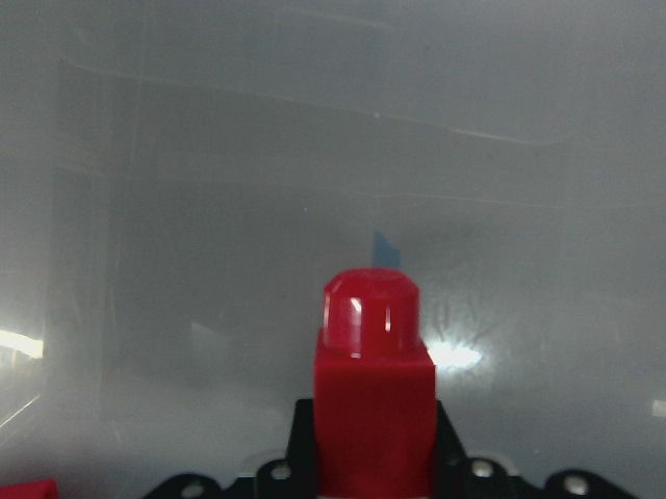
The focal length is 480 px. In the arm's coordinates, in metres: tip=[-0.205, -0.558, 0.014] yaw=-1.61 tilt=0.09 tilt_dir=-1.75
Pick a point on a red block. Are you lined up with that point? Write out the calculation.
Red block: pixel (374, 386)
Going straight down, the gripper lands at: (372, 424)
Error right in the image ≈ -0.004 m
Error up in the image ≈ 0.025 m
Image right, in the arm's axes = (cos(yaw), sin(yaw)) = (cos(-1.61), sin(-1.61)) = (-0.039, -0.999)
Image up, in the arm's axes = (-sin(yaw), cos(yaw)) = (0.999, -0.039)
Move = error right · image right + error up · image up = -0.004 · (-0.039, -0.999) + 0.025 · (0.999, -0.039) = (0.025, 0.003) m
Target = tip + move = (-0.205, -0.558) + (0.025, 0.003) = (-0.180, -0.555) m
Length of the move = √(0.025² + 0.003²) = 0.025 m
Lined up (within 0.02 m)? 0.025 ≥ 0.02, so no
